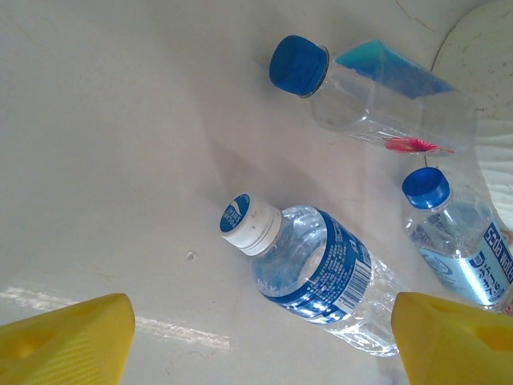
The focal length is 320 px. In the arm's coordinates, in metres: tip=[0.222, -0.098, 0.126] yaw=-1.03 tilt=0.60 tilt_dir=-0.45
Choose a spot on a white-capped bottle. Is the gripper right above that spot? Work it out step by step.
White-capped bottle: at (313, 273)
Where the gripper would land: (169, 229)
Gap right in the image: about 0.059 m
Gap up in the image: about -0.019 m
Image right, in the arm's axes = (cos(yaw), sin(yaw)) = (cos(-1.03), sin(-1.03)) = (0.515, -0.857)
Image up, in the arm's axes = (-sin(yaw), cos(yaw)) = (0.857, 0.515)
Move = gap right * image right + gap up * image up = 0.059 * (0.515, -0.857) + (-0.019) * (0.857, 0.515) = (0.014, -0.060) m
New position = tip + move = (0.222, -0.098) + (0.014, -0.060) = (0.236, -0.158) m
Length of the move = sqrt(0.014^2 + (-0.060)^2) = 0.062 m
Lined up (within 0.02 m)? 0.062 >= 0.02, so no
